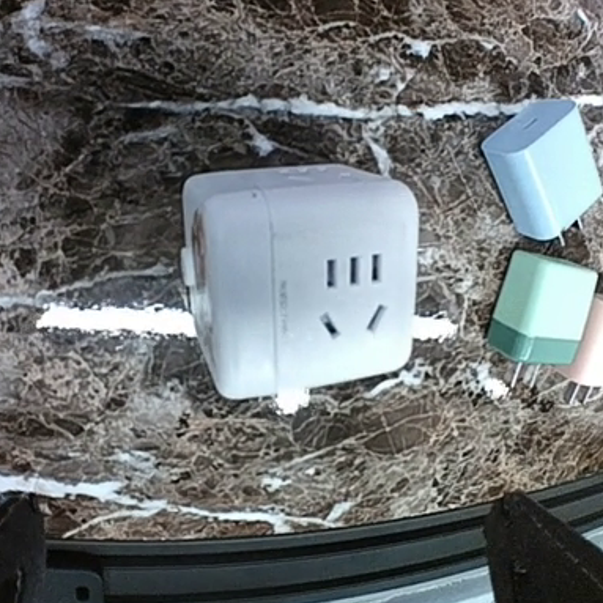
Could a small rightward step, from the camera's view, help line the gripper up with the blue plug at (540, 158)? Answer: yes
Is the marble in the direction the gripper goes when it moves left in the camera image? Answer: yes
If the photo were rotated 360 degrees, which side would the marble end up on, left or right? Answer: left
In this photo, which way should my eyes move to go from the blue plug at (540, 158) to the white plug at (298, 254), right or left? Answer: left
